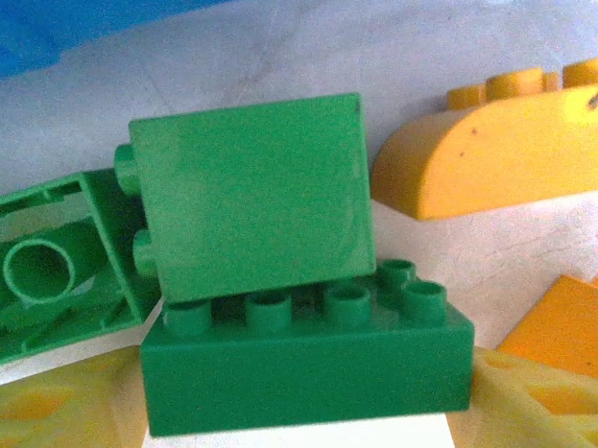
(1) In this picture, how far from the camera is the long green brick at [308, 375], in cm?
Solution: Somewhere near 7.1 cm.
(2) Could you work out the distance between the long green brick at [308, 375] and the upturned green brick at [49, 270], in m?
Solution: The distance is about 0.058 m.
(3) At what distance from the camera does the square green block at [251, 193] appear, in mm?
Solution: 63 mm.
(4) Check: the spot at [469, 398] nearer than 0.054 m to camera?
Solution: No
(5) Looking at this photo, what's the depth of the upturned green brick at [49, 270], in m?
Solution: 0.078 m, roughly.
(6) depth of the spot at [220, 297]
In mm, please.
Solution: Somewhere near 84 mm.
